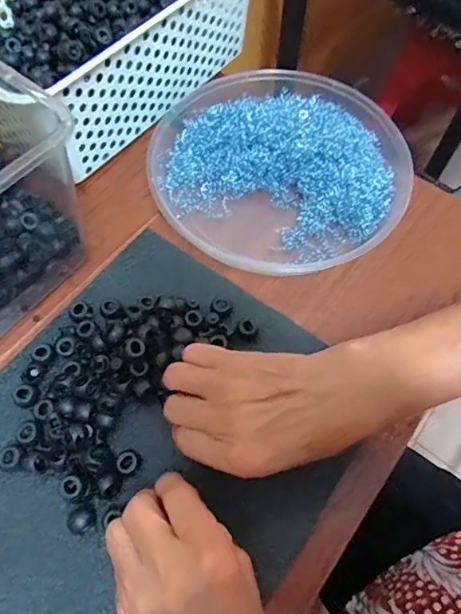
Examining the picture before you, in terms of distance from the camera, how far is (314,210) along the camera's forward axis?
1.362ft

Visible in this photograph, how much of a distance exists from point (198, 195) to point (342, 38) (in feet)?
3.39

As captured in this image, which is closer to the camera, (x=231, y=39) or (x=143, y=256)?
(x=143, y=256)

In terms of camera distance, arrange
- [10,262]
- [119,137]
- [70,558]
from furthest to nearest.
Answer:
[119,137], [10,262], [70,558]

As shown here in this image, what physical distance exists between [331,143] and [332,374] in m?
0.25

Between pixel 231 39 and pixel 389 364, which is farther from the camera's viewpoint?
pixel 231 39

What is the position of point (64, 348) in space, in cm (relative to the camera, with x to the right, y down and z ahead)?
(-12.6, 3.1, 34.4)

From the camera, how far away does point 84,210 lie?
1.434 feet

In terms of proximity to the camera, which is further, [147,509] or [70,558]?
[70,558]

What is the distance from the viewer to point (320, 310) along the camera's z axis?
38.9 cm

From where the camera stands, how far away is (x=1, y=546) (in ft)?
0.98

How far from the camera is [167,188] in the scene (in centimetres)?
43.2

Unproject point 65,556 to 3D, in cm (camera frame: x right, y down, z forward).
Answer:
(-10.7, 16.1, 29.2)

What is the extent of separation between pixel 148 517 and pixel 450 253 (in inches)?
13.32

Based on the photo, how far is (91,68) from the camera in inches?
14.08

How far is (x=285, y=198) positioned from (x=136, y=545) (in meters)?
0.31

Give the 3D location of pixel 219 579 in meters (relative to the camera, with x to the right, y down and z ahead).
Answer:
(-0.005, 0.133, 0.222)

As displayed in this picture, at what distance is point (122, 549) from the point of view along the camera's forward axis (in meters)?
0.24

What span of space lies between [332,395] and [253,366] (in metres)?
0.05

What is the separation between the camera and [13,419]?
335 millimetres

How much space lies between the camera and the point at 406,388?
0.856ft

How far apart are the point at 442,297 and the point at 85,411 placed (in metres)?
0.31

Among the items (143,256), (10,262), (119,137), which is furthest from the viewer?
(119,137)
